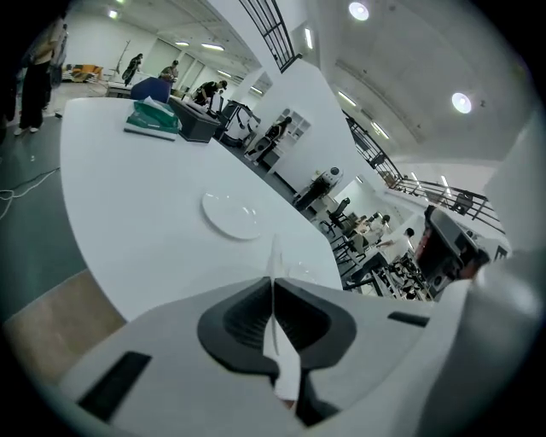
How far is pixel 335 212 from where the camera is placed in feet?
12.62

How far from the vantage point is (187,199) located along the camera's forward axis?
223 millimetres

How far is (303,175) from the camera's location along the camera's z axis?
3945mm

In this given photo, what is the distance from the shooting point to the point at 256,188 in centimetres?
47.1

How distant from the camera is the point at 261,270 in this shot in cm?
23.0

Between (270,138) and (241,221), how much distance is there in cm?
345.8

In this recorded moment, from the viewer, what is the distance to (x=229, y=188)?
34.8cm

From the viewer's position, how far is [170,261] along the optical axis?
13.8 centimetres

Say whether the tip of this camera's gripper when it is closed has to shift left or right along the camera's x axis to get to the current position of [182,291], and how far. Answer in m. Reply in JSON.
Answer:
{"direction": "left", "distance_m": 0.116}

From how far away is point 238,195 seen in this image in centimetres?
35.6

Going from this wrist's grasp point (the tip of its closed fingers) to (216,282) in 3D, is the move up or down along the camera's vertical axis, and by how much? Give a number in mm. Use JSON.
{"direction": "down", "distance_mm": 41}

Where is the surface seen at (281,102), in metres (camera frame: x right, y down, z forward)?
(0.298, -3.527, 3.226)

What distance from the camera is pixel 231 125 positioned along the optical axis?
2.78m

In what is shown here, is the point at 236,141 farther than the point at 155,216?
Yes

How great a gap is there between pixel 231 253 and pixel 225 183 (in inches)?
8.69

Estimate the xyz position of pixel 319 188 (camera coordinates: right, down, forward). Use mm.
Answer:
(1162, -680, 2972)

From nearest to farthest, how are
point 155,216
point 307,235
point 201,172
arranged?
point 155,216, point 201,172, point 307,235

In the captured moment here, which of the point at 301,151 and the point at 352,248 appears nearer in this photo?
the point at 352,248

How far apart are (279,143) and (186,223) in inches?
164.23

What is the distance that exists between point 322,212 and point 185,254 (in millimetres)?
4309

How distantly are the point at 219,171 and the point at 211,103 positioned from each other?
277.9 centimetres

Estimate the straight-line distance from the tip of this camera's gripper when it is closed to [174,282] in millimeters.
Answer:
132

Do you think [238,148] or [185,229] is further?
[238,148]

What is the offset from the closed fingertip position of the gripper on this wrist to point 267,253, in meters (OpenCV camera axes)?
(-0.017, 0.027, 0.164)

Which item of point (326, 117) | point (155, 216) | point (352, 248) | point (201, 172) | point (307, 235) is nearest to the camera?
point (155, 216)

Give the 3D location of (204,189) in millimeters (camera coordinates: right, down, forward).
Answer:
(-156, -63, 275)

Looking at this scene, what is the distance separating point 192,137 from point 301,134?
3.94 m
